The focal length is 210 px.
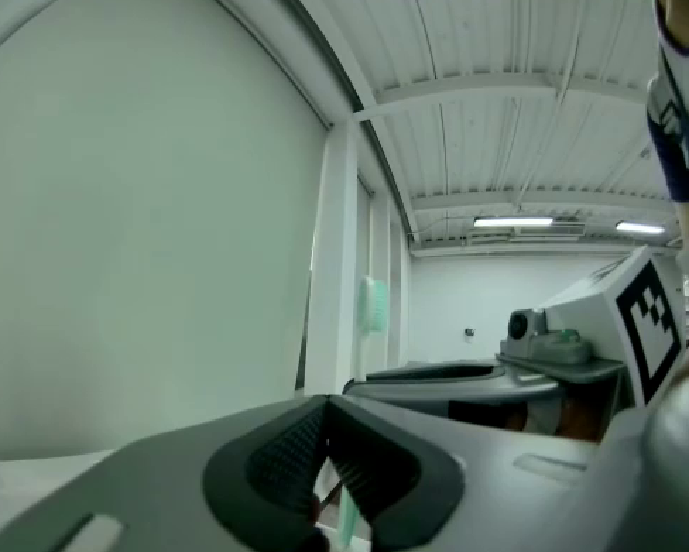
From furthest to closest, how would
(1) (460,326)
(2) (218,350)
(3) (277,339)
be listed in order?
(1) (460,326)
(3) (277,339)
(2) (218,350)

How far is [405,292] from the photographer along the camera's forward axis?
323.8 centimetres

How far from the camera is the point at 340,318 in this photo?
118.9 cm

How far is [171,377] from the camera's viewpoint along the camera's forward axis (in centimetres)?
50.0

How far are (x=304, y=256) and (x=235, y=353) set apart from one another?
0.670 m

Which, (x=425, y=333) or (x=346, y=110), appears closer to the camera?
(x=346, y=110)

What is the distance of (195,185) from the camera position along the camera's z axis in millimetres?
613

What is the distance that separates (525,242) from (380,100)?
141.91 inches

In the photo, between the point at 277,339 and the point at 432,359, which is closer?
the point at 277,339

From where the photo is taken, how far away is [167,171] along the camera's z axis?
51.2cm

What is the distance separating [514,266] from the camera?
362.4 centimetres

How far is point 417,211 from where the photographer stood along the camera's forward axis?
296.8cm

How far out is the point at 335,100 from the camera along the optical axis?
4.287ft

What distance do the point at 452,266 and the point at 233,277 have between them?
163.22 inches

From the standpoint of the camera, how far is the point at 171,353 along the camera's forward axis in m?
0.515

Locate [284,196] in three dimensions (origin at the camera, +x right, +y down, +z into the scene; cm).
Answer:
(-31.1, -42.1, 107.1)

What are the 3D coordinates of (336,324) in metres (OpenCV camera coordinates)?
(-0.043, 0.271, 1.175)

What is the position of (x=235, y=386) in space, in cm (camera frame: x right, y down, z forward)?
(-45.1, 45.2, 74.5)

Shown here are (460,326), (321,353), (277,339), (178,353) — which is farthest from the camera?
(460,326)

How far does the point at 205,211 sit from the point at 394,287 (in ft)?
8.327

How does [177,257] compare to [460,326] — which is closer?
[177,257]

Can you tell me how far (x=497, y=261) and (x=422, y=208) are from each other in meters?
2.181

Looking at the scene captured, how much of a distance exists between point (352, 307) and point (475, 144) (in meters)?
2.135
